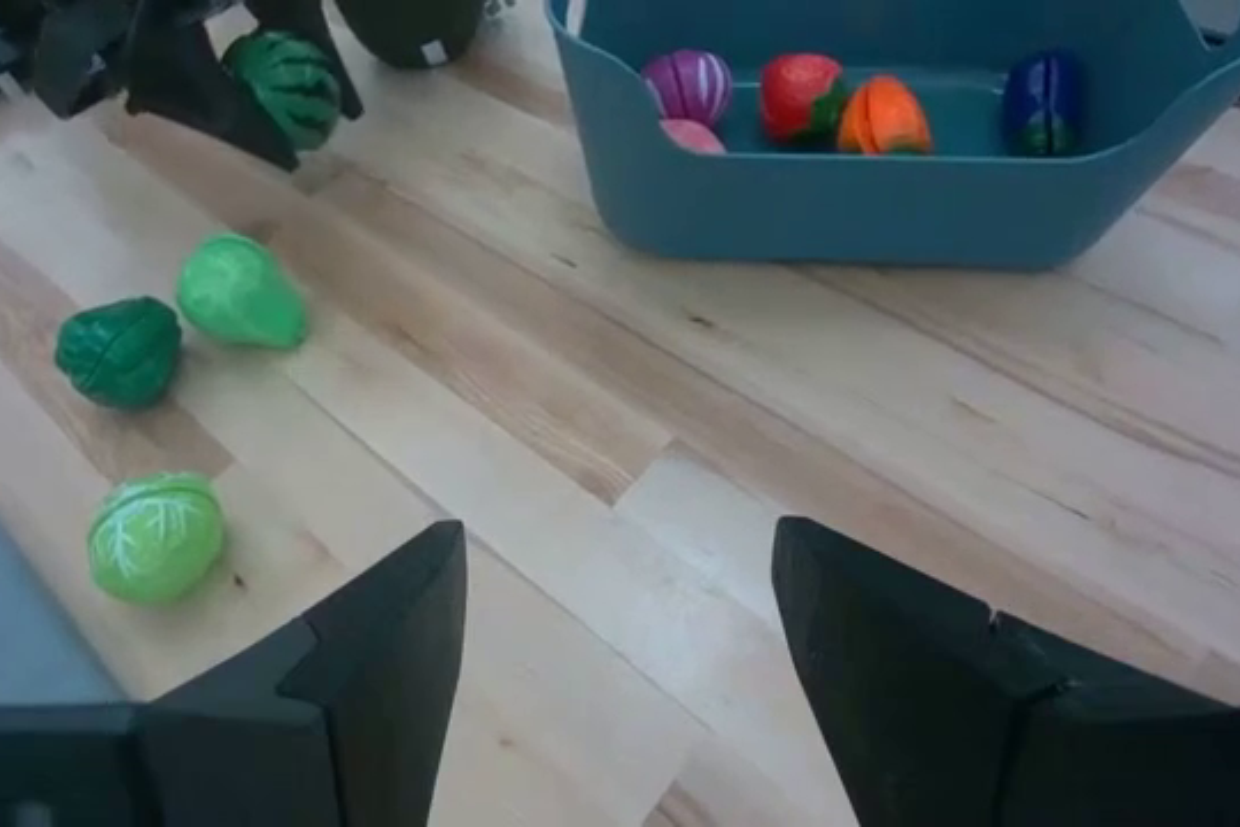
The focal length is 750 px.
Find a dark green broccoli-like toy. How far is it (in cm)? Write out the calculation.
Location: (118, 352)
Edges: (118, 302), (118, 407)
Size in pixels = 407 - 302 = 105 px
True size ≈ 4.9 cm
Depth = focal length × true size / size in pixels = 750 × 4.9 / 105 = 35.0 cm
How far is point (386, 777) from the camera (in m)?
0.070
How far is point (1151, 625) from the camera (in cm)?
25.9
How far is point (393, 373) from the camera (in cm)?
35.5
